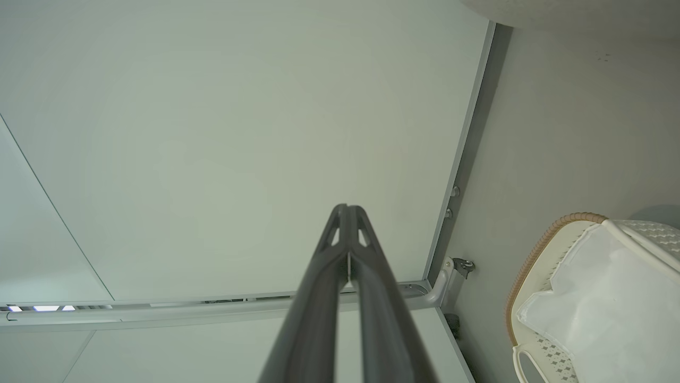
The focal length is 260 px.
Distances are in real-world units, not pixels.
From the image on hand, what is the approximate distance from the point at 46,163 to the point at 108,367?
0.581 metres

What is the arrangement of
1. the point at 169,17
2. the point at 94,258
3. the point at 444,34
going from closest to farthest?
the point at 169,17 < the point at 444,34 < the point at 94,258

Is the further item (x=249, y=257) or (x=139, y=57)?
(x=249, y=257)

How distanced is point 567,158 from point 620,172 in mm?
101

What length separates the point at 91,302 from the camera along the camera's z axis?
87.2 centimetres

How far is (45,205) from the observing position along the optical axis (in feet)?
2.211

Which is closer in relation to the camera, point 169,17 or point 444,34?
point 169,17

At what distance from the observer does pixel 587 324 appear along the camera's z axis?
40.6 centimetres

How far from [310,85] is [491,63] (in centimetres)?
49.7

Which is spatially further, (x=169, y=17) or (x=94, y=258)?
(x=94, y=258)

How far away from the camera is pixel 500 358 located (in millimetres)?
695

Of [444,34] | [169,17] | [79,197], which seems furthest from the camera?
[79,197]

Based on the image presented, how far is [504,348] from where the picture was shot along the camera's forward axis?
681mm

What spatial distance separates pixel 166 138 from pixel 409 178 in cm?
66.2

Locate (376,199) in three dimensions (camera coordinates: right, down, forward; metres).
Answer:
(0.117, 0.027, 0.810)

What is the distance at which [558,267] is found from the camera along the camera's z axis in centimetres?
41.0

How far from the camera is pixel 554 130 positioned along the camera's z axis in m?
0.524

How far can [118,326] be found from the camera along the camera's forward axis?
2.652 ft

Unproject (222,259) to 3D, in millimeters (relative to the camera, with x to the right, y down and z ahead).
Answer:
(-384, 228, 856)

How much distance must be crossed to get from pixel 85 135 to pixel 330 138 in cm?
59.7

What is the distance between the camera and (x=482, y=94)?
0.750 m

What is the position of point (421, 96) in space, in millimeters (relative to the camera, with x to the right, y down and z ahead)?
(209, -240, 664)

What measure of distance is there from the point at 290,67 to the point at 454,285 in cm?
88.1
